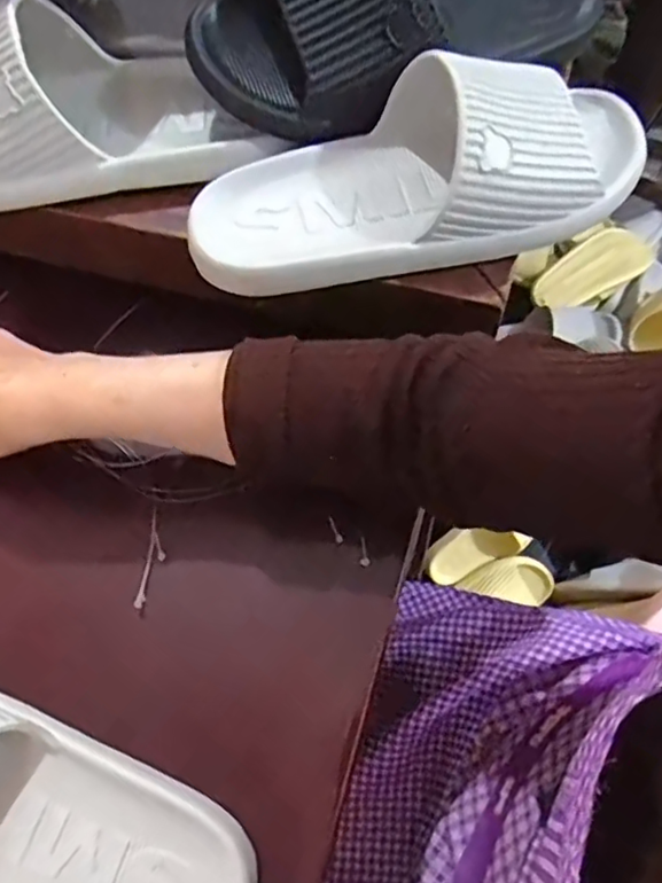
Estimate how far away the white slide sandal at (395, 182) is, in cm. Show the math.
Edges: (189, 209), (645, 132)
Physical span ≈ 26.2 cm
Apparent span = √((645 − 189)² + (209 − 132)²) = 462 px
Focal length ≈ 700 px
Distance = focal length × physical span ÷ apparent span = 700 × 26.2 ÷ 462 = 39.7 cm
